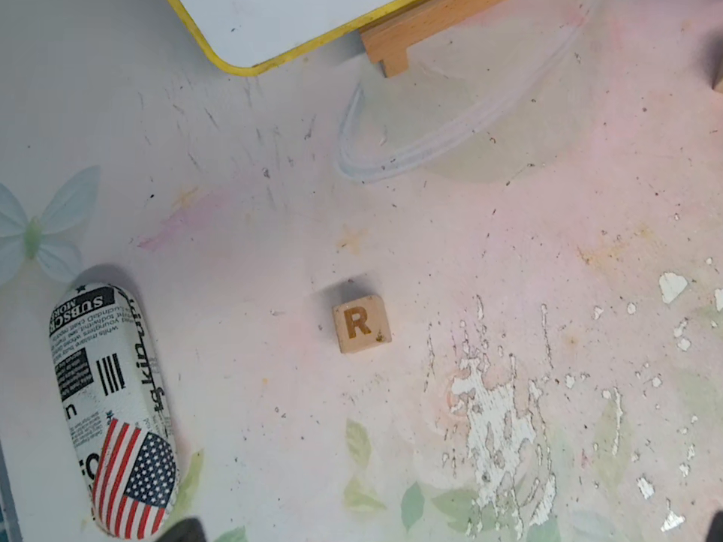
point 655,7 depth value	33.7 centimeters
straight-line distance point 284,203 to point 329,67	10.5 centimeters
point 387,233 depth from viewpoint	37.1 centimeters
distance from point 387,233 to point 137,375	18.8 centimeters
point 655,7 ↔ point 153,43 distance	40.1 centimeters
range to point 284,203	39.5 centimeters
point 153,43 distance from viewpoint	44.2 centimeters
